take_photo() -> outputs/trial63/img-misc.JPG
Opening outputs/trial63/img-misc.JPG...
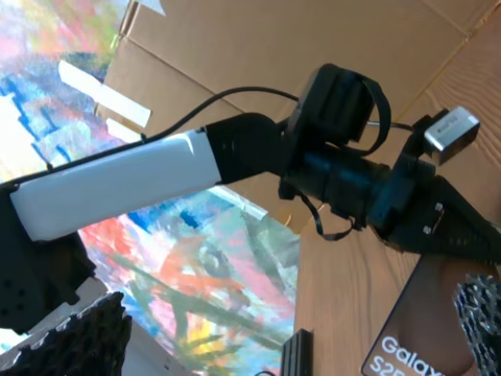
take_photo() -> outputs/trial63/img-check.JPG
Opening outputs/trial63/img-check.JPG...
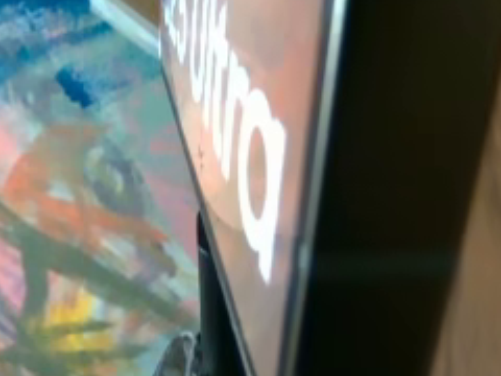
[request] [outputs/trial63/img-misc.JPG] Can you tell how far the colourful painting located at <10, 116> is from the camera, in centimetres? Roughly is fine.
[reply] 91 cm.
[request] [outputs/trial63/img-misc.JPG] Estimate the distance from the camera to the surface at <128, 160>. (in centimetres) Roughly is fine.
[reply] 30 cm.
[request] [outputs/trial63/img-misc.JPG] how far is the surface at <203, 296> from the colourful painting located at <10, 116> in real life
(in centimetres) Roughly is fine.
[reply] 74 cm.
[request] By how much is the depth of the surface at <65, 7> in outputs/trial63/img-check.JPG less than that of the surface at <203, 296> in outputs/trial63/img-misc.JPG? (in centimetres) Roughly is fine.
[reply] 30 cm.
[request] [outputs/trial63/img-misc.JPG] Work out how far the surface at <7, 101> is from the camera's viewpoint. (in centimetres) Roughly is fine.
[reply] 89 cm.
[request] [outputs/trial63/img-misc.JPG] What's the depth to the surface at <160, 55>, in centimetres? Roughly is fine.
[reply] 76 cm.
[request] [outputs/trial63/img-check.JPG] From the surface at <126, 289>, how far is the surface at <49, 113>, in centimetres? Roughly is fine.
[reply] 36 cm.
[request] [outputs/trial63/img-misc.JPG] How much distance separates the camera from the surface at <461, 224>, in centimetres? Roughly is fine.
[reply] 26 cm.
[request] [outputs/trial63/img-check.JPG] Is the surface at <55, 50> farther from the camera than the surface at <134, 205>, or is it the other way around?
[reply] The surface at <134, 205>.
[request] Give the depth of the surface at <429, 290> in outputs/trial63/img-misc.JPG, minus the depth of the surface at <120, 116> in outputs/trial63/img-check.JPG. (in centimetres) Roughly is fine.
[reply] -66 cm.
